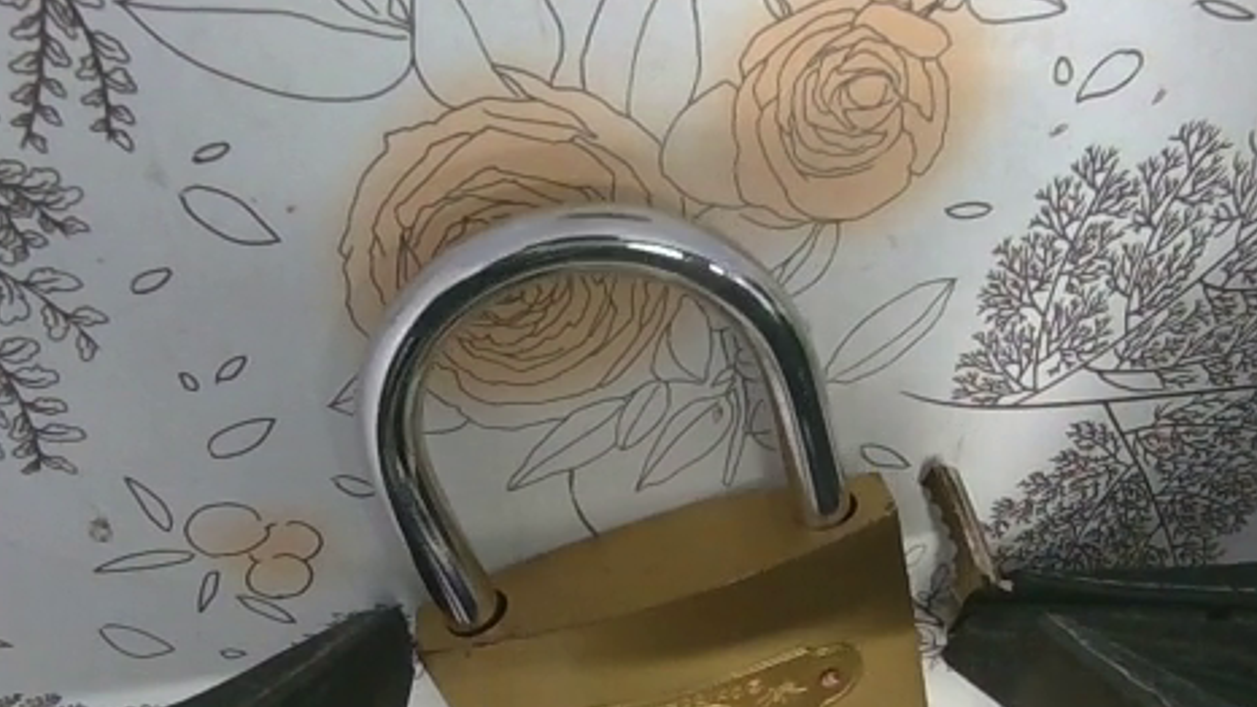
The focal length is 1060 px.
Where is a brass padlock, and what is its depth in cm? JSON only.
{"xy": [702, 662], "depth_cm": 14.5}
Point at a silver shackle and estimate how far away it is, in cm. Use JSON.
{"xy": [624, 241], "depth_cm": 11.4}
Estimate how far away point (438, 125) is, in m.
0.11
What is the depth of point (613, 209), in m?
0.12
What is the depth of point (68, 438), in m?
0.12
